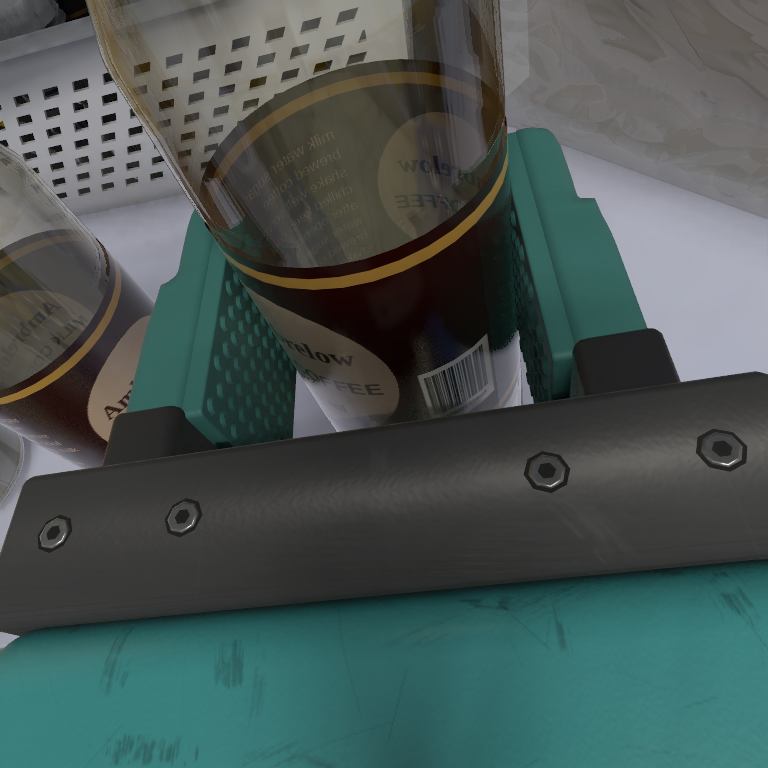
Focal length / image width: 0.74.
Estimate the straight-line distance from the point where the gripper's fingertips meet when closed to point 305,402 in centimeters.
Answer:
11.2

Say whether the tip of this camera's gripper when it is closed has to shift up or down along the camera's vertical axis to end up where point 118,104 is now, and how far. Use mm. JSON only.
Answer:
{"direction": "up", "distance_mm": 95}

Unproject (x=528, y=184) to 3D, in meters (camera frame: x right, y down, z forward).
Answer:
(0.025, -0.034, 0.098)

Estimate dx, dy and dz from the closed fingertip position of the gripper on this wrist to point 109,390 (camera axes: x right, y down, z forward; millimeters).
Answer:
(-71, 34, 21)

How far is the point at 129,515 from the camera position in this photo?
0.072 m

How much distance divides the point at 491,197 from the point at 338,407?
0.055 metres

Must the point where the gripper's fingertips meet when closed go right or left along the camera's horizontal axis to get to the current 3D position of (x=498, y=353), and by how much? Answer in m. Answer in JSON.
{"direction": "right", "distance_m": 0.023}

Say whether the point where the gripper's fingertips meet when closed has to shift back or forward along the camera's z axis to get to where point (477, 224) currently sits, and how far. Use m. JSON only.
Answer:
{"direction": "back", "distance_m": 0.040}

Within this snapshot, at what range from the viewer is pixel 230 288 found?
10.4 cm

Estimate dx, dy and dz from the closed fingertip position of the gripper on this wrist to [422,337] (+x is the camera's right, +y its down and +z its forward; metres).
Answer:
(0.007, 0.025, -0.029)

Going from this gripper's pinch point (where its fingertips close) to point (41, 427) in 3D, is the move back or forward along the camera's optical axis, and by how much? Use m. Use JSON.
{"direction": "forward", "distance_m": 0.021}

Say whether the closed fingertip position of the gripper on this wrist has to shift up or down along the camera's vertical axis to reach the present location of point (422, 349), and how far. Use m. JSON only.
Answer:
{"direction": "down", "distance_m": 0.027}

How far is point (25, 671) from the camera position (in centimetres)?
6.3

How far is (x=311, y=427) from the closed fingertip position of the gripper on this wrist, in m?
0.109

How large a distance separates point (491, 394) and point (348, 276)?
53 millimetres

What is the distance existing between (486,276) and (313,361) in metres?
0.035

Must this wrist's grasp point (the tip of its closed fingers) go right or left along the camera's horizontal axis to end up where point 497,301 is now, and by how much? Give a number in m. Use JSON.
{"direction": "right", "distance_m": 0.021}

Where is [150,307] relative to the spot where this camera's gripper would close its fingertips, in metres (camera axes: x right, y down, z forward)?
(-0.065, 0.011, 0.034)

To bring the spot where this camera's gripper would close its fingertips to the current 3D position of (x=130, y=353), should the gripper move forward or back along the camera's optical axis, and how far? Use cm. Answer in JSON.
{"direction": "forward", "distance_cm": 2.3}

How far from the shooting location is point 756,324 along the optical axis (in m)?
0.198
